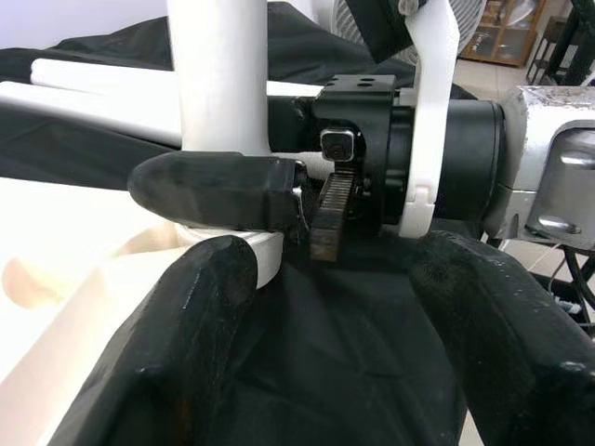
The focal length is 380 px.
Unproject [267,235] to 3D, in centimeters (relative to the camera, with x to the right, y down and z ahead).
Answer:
(-1.3, 0.5, 13.9)

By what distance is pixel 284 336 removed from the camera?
0.162 metres

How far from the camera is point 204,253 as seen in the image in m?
0.079

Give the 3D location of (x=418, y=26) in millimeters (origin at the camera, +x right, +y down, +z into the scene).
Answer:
(33, -55, 106)

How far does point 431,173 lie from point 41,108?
16.78 inches

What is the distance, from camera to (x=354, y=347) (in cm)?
16.0

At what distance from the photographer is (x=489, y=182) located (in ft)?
0.398

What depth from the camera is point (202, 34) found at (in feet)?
0.418

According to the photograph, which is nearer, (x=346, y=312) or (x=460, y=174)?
(x=460, y=174)

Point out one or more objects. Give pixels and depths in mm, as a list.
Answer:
- upright leg [219, 74]: 132 mm

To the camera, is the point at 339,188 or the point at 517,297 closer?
the point at 517,297

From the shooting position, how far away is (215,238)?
0.303ft

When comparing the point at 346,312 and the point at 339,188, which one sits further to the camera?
the point at 346,312

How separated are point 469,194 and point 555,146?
0.027 meters

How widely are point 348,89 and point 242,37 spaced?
41mm

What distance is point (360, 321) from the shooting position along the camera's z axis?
0.560 feet

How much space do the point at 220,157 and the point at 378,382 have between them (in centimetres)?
10.5

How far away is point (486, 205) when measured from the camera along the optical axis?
0.416 ft
